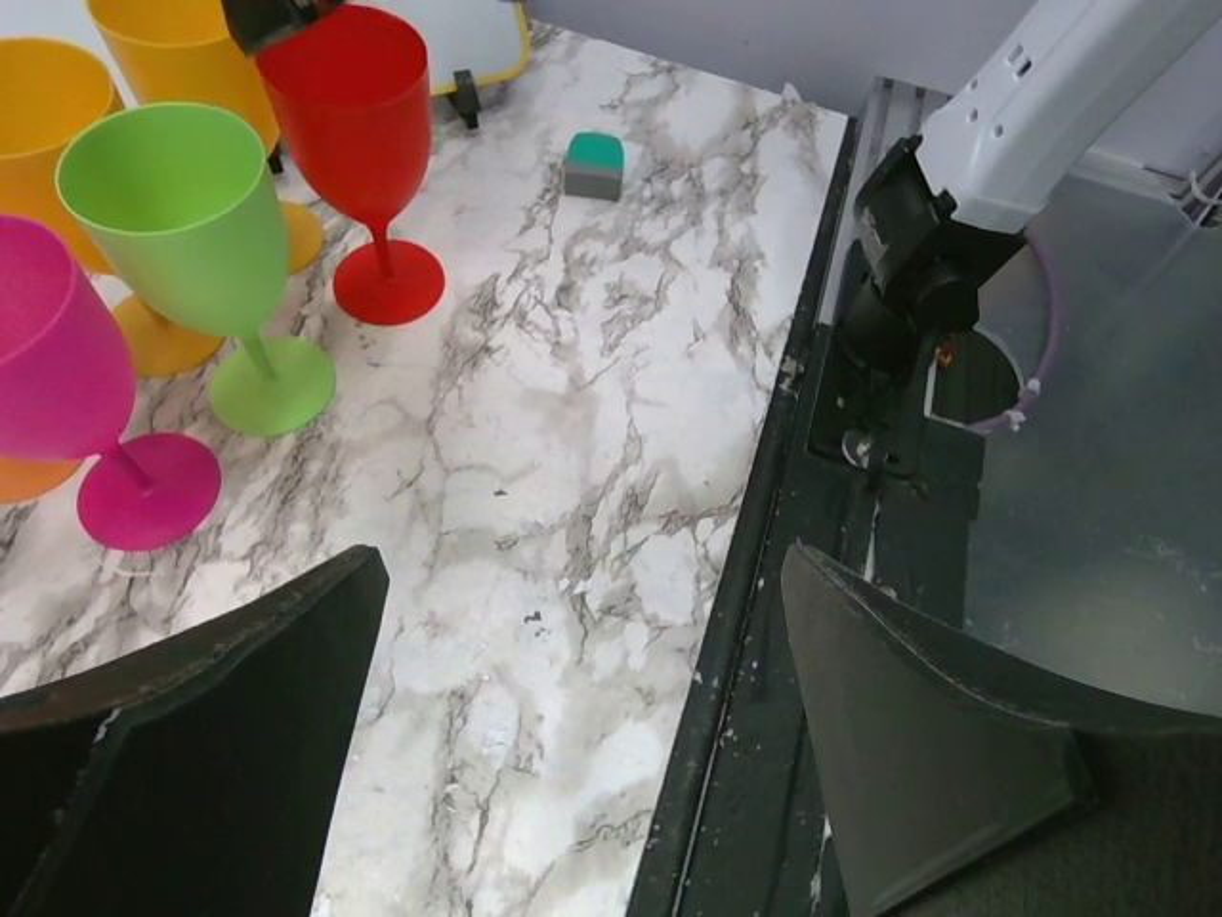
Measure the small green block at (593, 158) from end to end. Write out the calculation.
Actual span ≈ 5.2 cm
Edges: (593, 132), (593, 197)
Span in the image = 197 - 132 = 65 px
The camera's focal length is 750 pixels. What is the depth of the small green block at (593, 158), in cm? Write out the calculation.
Distance = focal length · actual span / span in the image = 750 · 5.2 / 65 = 60.0 cm
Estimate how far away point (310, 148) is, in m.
0.377
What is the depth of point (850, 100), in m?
0.697
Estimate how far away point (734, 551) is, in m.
0.447
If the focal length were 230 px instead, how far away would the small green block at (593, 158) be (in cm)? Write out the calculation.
Distance = focal length · actual span / span in the image = 230 · 5.2 / 65 = 18.4 cm
